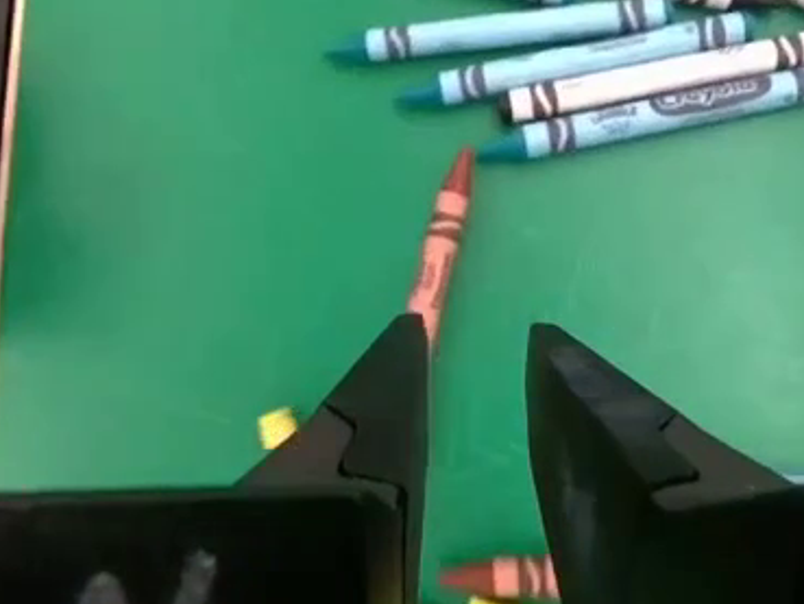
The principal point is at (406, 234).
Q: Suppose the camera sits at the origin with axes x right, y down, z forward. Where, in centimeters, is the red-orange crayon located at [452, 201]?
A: (1.0, -0.8, 18.2)
